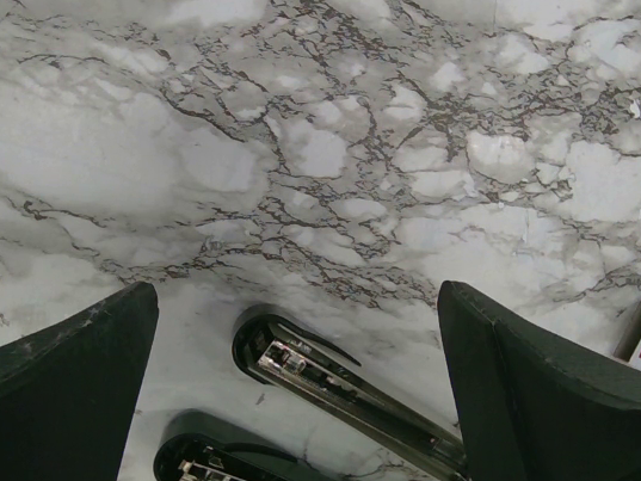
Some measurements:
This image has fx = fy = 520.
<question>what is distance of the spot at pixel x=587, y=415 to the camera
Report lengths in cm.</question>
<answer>7.0</answer>
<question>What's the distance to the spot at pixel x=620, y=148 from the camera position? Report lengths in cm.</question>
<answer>26.9</answer>
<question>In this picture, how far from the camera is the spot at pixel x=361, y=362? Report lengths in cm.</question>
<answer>25.5</answer>
